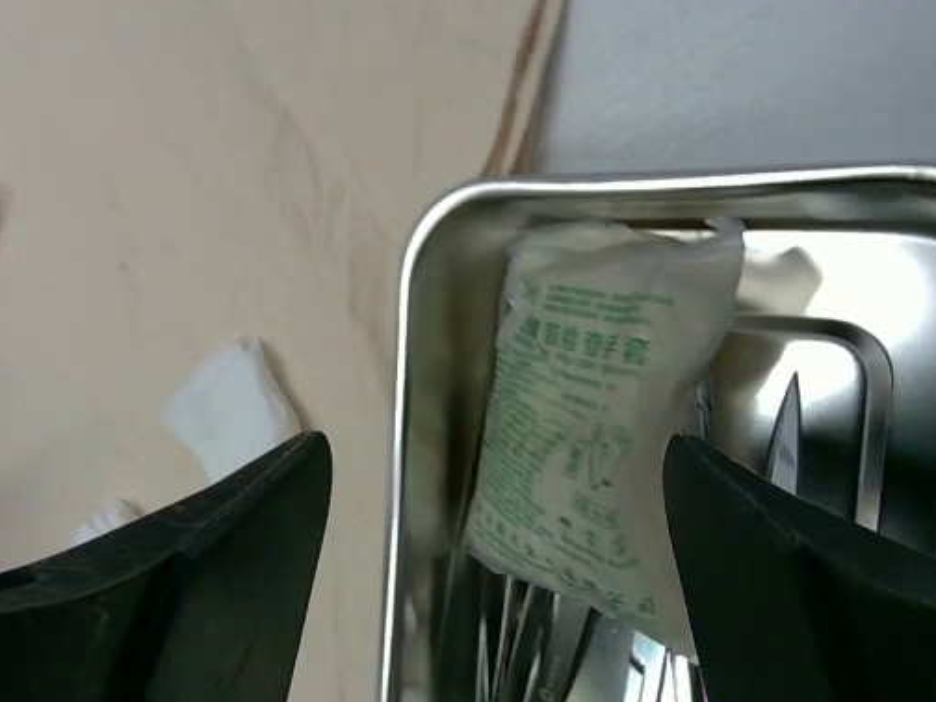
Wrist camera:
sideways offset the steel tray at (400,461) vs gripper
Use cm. 2.6 to the left
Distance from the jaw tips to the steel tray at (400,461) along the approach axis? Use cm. 3.2
